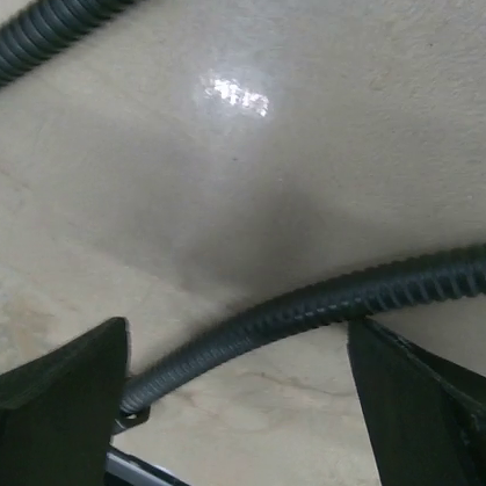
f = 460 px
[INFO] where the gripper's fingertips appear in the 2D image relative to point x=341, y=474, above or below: Above
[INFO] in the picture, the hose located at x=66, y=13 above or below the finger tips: Above
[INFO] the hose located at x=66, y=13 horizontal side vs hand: Left
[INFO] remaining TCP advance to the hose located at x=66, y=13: 4.7 cm
